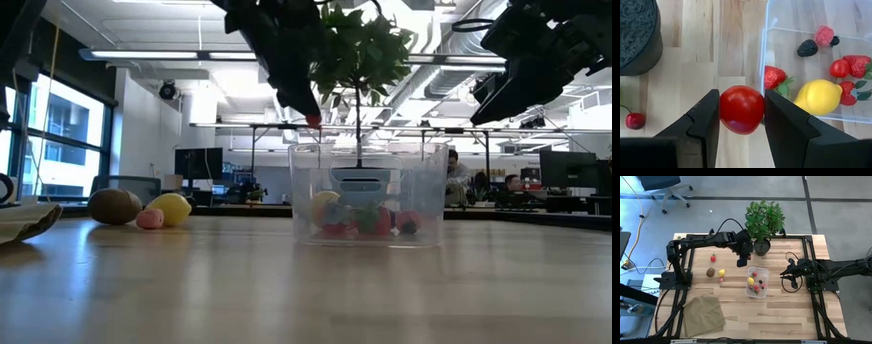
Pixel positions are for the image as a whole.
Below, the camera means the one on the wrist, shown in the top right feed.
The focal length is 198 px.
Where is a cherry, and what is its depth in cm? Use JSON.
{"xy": [635, 120], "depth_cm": 23.7}
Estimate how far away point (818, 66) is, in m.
0.276
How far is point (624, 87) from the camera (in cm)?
25.8
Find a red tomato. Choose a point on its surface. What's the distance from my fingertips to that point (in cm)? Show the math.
Where the fingertips would meet: pixel (745, 100), depth: about 11.0 cm
Red tomato: pixel (741, 110), depth: about 9.7 cm
Forward = object depth - fingertip depth = 9.7 - 11.0 = -1.3 cm
Right of the fingertips: about -0.3 cm
Down from the fingertips: about 0.3 cm
Distance = sqrt(forward^2 + right^2 + down^2) = sqrt((-1.3)^2 + (-0.3)^2 + 0.3^2) = 1.4 cm
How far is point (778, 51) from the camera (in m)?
0.279
